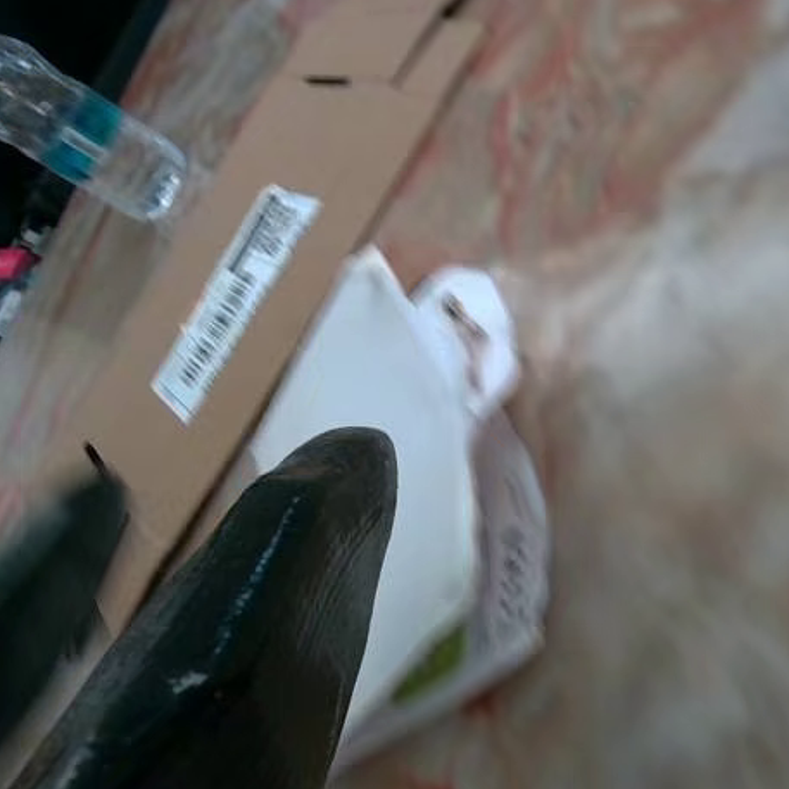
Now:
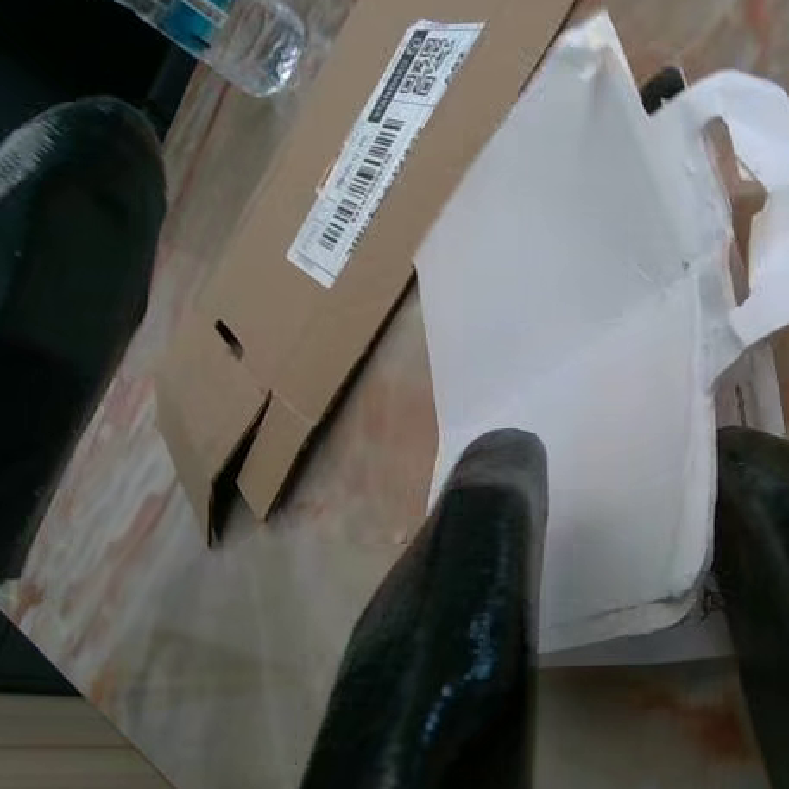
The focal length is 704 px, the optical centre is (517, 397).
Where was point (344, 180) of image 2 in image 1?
[204, 321]
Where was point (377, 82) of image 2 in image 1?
[235, 234]
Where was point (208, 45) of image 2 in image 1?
[87, 176]
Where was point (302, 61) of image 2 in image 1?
[182, 191]
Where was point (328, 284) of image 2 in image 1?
[185, 418]
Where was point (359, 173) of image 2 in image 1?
[217, 317]
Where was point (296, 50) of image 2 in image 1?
[176, 180]
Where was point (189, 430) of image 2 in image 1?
hidden
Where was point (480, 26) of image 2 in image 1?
[317, 203]
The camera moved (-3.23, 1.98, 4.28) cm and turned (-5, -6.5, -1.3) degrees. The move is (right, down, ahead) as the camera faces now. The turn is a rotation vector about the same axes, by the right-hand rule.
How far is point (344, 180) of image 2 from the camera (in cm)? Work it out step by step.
Same point in image 1: (204, 321)
Lens distortion: small
With the camera's turn undone = (204, 321) rotated by (5, 6.5, 1.3) degrees = (294, 257)
Parallax in y = 257 - 180 = 77 px
Pixels from centre = 257 - 397 = -140 px
Depth = (focal length × move down - pixels from centre × move ahead) / parallax = (704 × 1.98 - (-140) × 4.28) / 77 = (1393.92 - (-599.2)) / 77 = 1993.12 / 77 = 25.9 cm
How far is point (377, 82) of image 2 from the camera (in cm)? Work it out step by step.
Same point in image 1: (235, 234)
Lens distortion: small
With the camera's turn undone = (235, 234) rotated by (5, 6.5, 1.3) degrees = (323, 170)
Parallax in y = 170 - 82 = 88 px
Pixels from centre = 170 - 397 = -227 px
Depth = (focal length × move down - pixels from centre × move ahead) / parallax = (704 × 1.98 - (-227) × 4.28) / 88 = (1393.92 - (-971.56)) / 88 = 2365.48 / 88 = 26.9 cm
